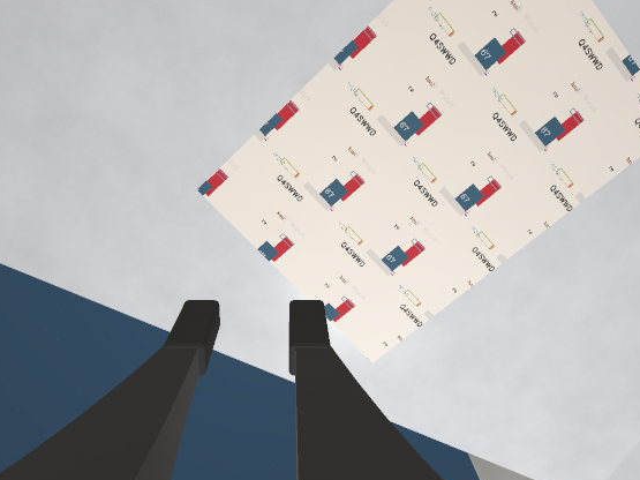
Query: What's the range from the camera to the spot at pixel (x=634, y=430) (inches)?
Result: 17.5
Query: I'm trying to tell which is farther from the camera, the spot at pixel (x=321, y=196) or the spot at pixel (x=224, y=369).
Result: spot at pixel (x=224, y=369)
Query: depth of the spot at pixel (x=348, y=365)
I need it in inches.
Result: 16.2
